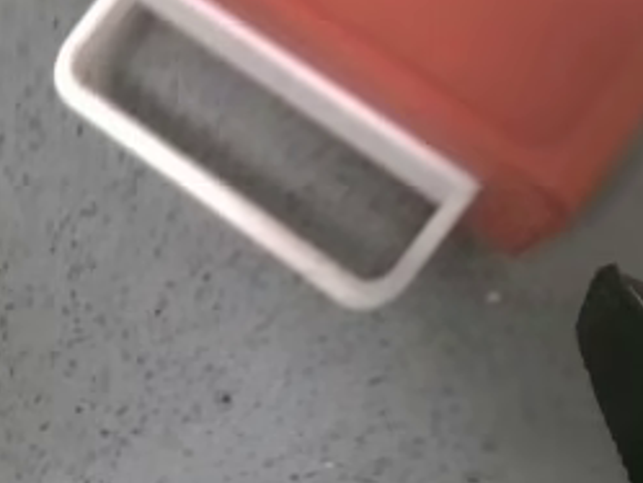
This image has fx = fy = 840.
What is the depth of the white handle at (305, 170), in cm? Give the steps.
Physical size ≈ 14.8 cm
Edge pixels: (83, 17), (427, 255)
Apparent size = √((427 − 83)² + (255 − 17)²) = 418 px
Distance from the camera = focal length × physical size ÷ apparent size = 840 × 14.8 ÷ 418 = 29.7 cm
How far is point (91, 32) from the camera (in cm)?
29.9
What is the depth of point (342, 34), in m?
0.252
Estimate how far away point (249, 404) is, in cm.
32.1
